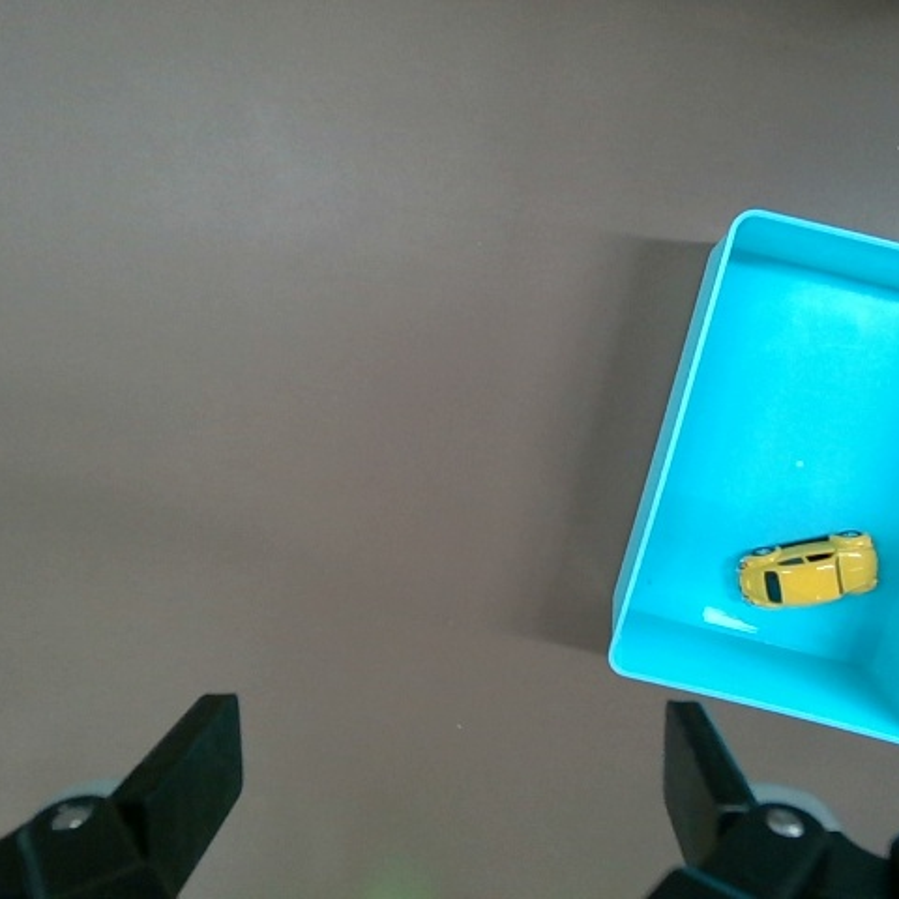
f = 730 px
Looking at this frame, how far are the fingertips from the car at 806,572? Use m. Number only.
0.448
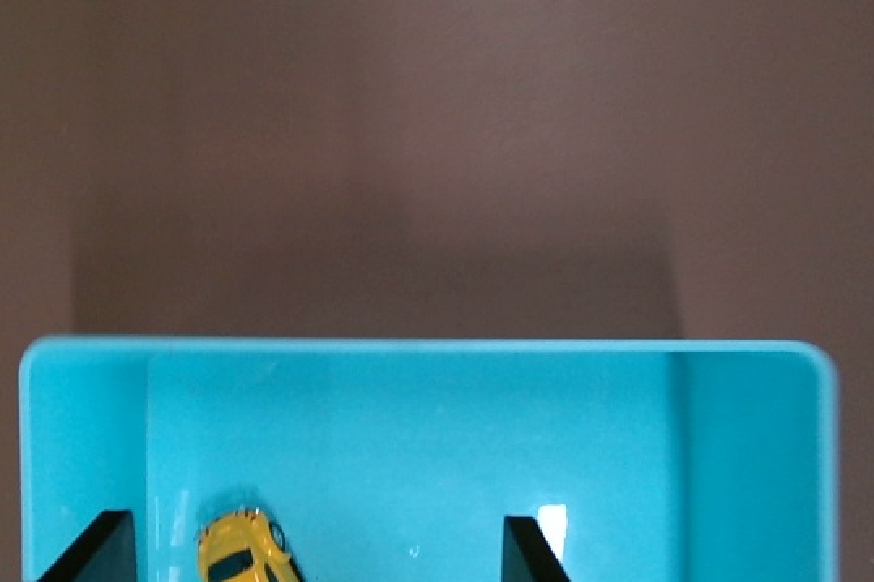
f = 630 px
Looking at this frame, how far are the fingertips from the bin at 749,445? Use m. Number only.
0.216
